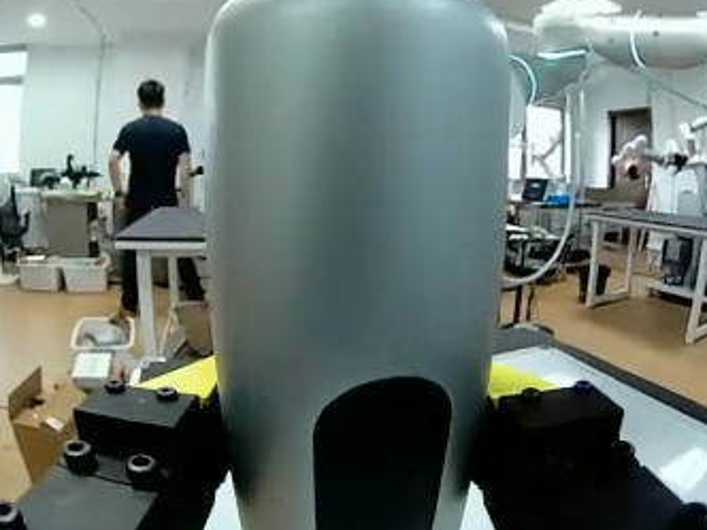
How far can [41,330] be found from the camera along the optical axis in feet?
7.726

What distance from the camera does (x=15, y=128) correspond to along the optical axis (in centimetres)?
409.6

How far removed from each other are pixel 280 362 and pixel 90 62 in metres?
5.602

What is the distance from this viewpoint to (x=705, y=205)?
9.629 feet

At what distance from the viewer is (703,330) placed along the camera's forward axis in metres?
2.347

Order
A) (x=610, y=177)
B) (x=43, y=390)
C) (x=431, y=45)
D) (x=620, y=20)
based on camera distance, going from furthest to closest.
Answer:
(x=610, y=177) → (x=43, y=390) → (x=620, y=20) → (x=431, y=45)

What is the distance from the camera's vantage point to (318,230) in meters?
0.068

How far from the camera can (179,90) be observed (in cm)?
453.5

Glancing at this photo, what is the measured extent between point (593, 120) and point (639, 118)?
71.6cm

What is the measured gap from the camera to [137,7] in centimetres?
333.5

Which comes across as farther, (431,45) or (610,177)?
(610,177)

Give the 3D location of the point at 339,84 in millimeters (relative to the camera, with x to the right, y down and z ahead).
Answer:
(-2, -27, 63)

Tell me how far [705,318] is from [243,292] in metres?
3.726

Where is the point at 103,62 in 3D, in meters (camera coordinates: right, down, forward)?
(-2.922, -2.225, 4.230)

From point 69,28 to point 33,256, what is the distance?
247.1 cm

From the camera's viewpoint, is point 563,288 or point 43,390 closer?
point 43,390

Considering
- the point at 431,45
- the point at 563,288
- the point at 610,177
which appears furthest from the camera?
the point at 610,177

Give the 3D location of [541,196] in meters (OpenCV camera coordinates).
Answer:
(1.867, -0.631, 4.150)

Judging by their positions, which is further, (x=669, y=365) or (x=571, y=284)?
(x=571, y=284)

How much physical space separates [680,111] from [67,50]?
7798mm

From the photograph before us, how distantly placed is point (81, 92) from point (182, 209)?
3385 mm

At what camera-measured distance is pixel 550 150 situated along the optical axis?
4.500m

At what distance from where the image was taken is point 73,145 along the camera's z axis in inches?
171.80
